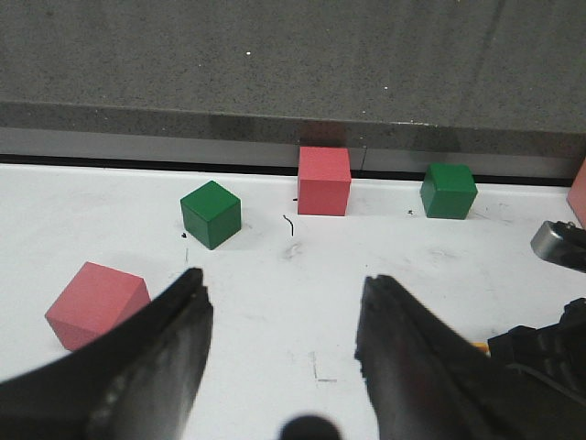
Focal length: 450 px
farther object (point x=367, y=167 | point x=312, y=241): point x=367, y=167
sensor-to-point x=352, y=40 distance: 68cm
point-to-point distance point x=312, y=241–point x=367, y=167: 14cm
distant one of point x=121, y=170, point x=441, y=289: point x=121, y=170
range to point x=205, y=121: 54cm
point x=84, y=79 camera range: 57cm
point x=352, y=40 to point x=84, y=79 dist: 38cm
